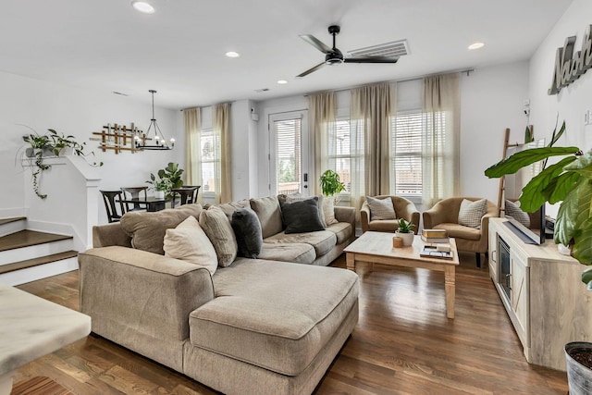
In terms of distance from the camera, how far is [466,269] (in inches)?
147

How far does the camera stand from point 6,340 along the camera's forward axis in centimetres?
54

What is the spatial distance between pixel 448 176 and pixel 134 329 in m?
4.63

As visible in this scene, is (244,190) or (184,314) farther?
(244,190)

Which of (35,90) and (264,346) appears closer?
(264,346)

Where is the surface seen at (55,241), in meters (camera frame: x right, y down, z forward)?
(-3.13, 0.58, 4.02)

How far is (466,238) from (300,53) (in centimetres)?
317

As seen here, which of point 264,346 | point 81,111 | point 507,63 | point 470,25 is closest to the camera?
point 264,346

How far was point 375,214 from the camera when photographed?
15.5ft

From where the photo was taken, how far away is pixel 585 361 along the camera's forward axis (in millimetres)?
1474

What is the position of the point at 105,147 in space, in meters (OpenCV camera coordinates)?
(-3.59, -0.94, 5.83)

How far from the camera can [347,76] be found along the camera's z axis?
4.91 meters

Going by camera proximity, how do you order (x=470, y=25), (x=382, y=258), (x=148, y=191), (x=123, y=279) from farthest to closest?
1. (x=148, y=191)
2. (x=470, y=25)
3. (x=382, y=258)
4. (x=123, y=279)

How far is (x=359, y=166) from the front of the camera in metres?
5.48

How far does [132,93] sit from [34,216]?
2.67m

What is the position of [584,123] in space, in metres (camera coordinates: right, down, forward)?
(2.40, -0.62, 2.56)

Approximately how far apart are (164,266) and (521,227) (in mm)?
2763

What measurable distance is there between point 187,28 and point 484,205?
13.8ft

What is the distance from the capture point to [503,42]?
3.75 m

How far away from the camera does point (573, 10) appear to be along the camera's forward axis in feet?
9.33

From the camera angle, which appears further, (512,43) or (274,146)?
(274,146)

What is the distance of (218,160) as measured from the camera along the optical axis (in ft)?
22.3

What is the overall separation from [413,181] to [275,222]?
2.68m
